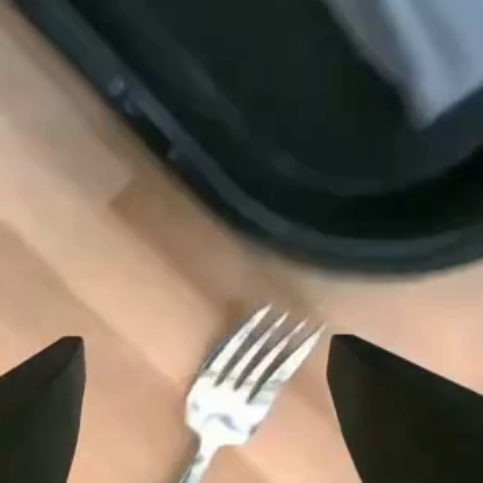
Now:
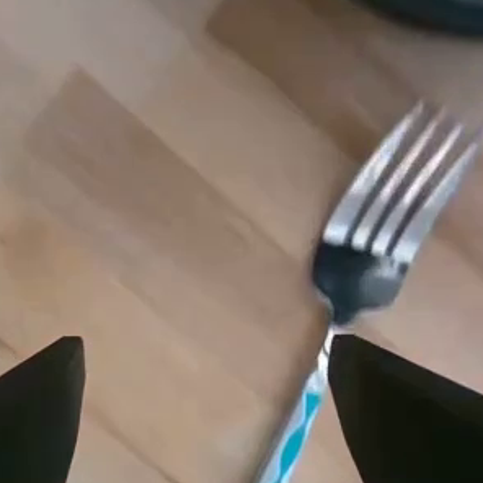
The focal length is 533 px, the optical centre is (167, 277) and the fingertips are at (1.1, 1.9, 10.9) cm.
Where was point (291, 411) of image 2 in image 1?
out of view
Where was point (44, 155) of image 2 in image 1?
out of view
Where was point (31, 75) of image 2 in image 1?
out of view
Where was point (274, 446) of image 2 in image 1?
out of view
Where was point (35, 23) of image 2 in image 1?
out of view
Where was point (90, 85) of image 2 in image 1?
[12, 235]
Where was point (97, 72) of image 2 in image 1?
[18, 225]
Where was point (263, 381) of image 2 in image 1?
[140, 482]
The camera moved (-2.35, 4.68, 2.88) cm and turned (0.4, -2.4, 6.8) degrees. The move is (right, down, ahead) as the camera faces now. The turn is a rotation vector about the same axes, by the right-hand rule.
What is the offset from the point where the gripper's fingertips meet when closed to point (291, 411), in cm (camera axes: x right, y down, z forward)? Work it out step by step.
In image 1: out of view, so can't triangulate
Estimated depth: about 18.0 cm
Right of the camera = (x - centre x) * depth / focal length = (291 - 167) * 18.0 / 533 = 4.2 cm
Down from the camera = (y - centre y) * depth / focal length = (411 - 277) * 18.0 / 533 = 4.5 cm
From the fingertips = (right, down, depth) - fingertips = (4.2, 4.5, 18.0) - (1.1, 1.9, 10.9) = (3.1, 2.6, 7.1) cm
Between the fingers? no
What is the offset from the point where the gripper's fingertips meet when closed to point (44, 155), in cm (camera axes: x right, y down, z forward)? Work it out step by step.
In image 1: out of view, so can't triangulate
Estimated depth: about 15.7 cm
Right of the camera = (x - centre x) * depth / focal length = (44 - 167) * 15.7 / 533 = -3.6 cm
Down from the camera = (y - centre y) * depth / focal length = (155 - 277) * 15.7 / 533 = -3.6 cm
From the fingertips = (right, down, depth) - fingertips = (-3.6, -3.6, 15.7) - (1.1, 1.9, 10.9) = (-4.7, -5.5, 4.8) cm
Between the fingers? no
